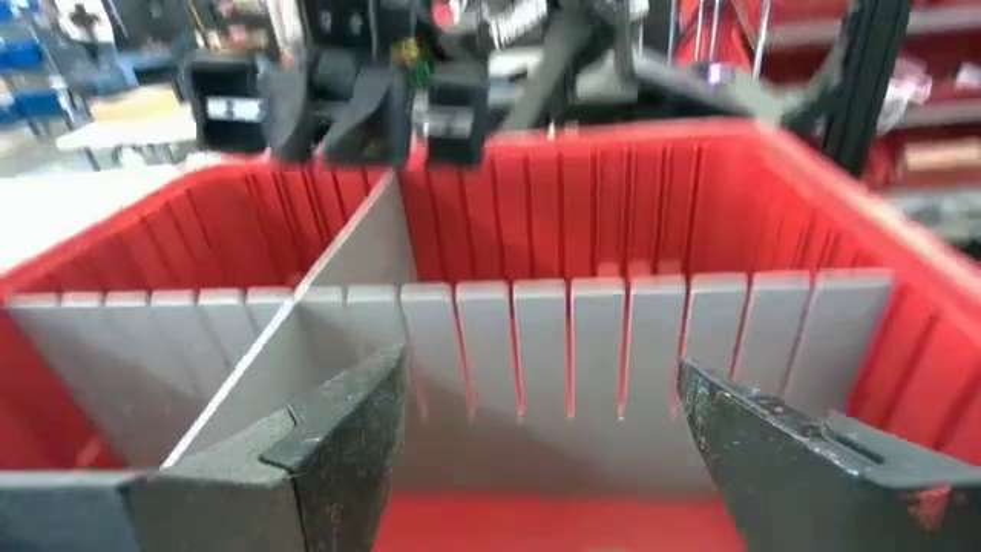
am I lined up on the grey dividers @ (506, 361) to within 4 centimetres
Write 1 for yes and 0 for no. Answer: 0
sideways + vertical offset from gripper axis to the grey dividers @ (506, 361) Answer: left: 0.4 centimetres / down: 9.2 centimetres
